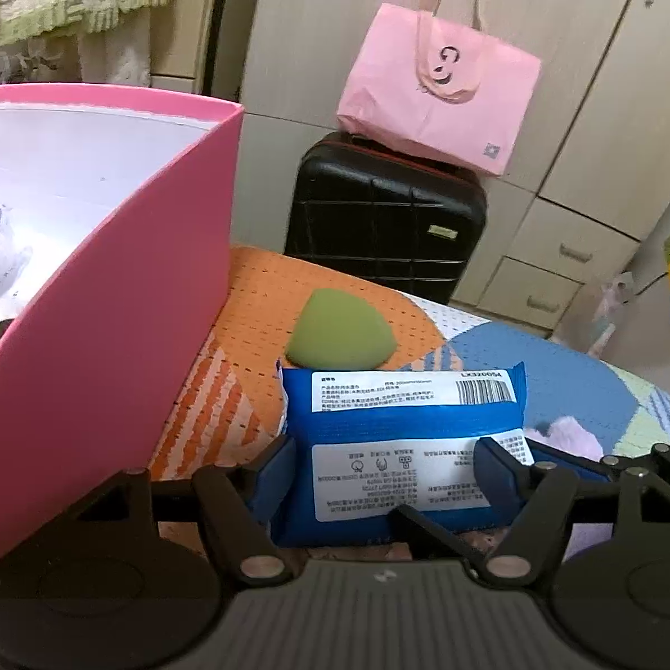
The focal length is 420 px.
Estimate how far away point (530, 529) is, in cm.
7.1
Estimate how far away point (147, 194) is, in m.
0.10
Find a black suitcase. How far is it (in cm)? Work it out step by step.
Location: (376, 214)
Edge pixels: (295, 187), (476, 243)
Apparent size = √((476 − 295)² + (243 − 187)²) = 189 px
Actual size ≈ 33.9 cm
Distance from the camera = focal length × actual size ÷ apparent size = 420 × 33.9 ÷ 189 = 75.3 cm
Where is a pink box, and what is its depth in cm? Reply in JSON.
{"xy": [125, 176], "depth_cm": 16.5}
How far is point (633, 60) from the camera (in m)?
0.60
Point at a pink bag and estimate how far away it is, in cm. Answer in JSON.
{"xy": [432, 87], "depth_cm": 62.6}
